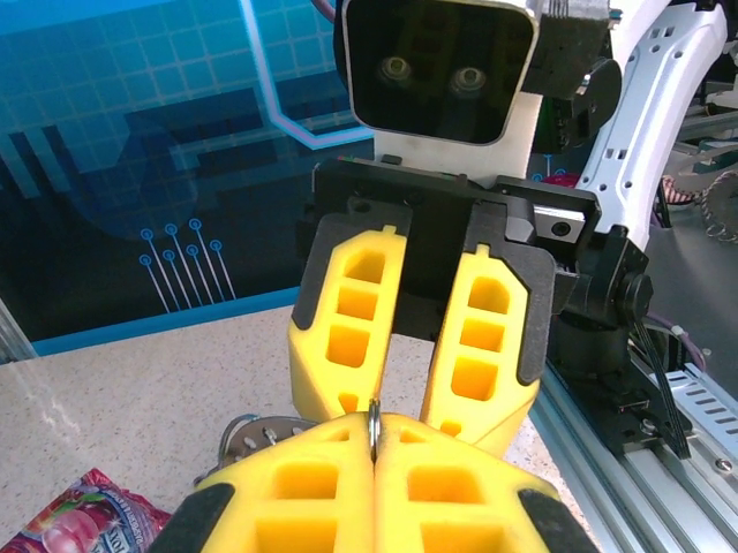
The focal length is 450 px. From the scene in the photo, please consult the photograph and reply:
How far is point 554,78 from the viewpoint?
0.351ft

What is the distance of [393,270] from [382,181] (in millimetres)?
34

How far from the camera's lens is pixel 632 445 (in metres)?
0.356

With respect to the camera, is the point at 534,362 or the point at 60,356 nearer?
the point at 534,362

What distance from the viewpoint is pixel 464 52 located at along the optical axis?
101mm

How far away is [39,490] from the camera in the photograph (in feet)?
1.421

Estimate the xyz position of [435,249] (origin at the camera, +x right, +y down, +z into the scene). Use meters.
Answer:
(0.023, -0.009, 0.153)

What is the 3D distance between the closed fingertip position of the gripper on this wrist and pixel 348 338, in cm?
2.9

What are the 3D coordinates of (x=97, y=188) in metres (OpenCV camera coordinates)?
(-0.382, -0.123, 0.626)

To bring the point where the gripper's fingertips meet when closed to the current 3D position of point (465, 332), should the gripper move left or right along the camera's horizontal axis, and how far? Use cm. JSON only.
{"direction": "right", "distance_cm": 2.4}

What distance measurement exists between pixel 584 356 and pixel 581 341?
0.016 m

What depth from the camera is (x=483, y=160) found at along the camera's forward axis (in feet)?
0.483

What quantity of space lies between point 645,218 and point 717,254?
32.0cm

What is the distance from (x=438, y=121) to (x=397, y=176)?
26mm

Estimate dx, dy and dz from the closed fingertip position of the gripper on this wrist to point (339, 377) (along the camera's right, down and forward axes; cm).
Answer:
(-0.8, -1.0, 1.4)

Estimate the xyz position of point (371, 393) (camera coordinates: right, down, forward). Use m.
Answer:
(0.001, 0.028, 0.106)

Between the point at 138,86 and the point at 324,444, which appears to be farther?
the point at 138,86

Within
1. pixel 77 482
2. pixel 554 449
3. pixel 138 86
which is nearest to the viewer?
pixel 554 449

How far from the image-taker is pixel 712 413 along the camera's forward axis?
1.221ft

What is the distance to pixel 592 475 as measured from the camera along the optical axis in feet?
1.146

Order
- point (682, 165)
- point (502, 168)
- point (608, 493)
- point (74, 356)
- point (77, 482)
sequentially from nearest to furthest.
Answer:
point (502, 168)
point (608, 493)
point (77, 482)
point (74, 356)
point (682, 165)

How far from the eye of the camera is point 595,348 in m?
0.397

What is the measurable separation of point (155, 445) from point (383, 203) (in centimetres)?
43.7

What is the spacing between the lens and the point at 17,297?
0.690 metres

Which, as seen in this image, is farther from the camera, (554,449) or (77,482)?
(77,482)

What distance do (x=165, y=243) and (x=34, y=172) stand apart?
0.625 ft

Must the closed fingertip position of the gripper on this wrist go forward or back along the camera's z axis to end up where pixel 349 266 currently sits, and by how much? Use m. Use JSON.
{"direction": "forward", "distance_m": 0.032}
